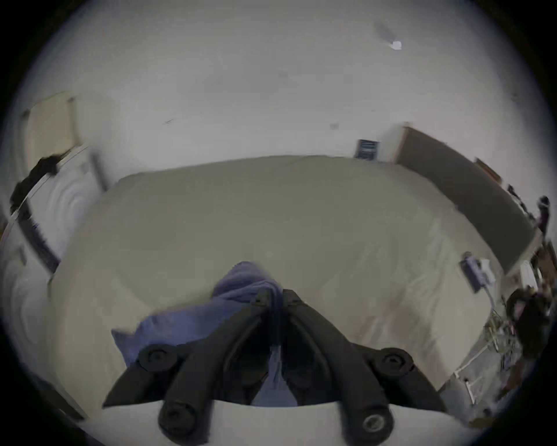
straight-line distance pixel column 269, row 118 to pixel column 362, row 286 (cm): 88.1
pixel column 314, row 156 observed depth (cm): 90.6
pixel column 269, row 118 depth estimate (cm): 78.2
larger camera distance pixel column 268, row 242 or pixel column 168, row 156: pixel column 168, row 156
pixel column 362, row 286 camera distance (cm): 31.6
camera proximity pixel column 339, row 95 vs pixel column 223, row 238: pixel column 223, row 238
